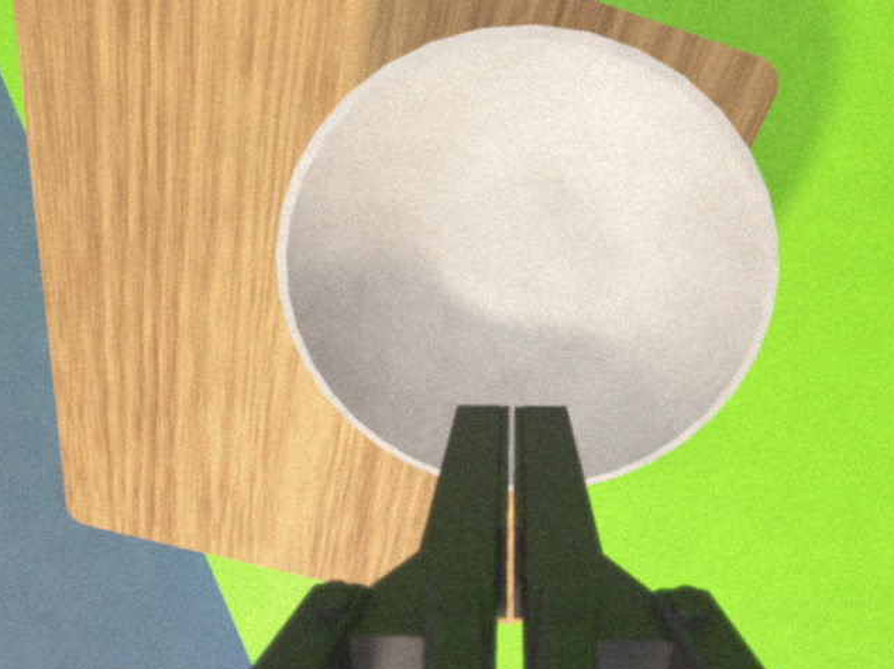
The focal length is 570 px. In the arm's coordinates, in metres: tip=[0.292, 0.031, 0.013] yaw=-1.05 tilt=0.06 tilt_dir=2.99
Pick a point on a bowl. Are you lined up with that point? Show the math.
Bowl: pixel (528, 247)
Spot straight below the gripper: (523, 265)
Error right in the image: about 0.001 m
Error up in the image: about 0.008 m
Image right, in the arm's axes = (cos(yaw), sin(yaw)) = (cos(-1.05), sin(-1.05)) = (0.498, -0.867)
Image up, in the arm's axes = (-sin(yaw), cos(yaw)) = (0.867, 0.498)
Move = error right * image right + error up * image up = 0.001 * (0.498, -0.867) + 0.008 * (0.867, 0.498) = (0.007, 0.003) m
Goal = tip + move = (0.292, 0.031) + (0.007, 0.003) = (0.299, 0.034) m
Length of the move = sqrt(0.007^2 + 0.003^2) = 0.008 m
Lined up (within 0.02 m)? 0.008 < 0.02, so yes
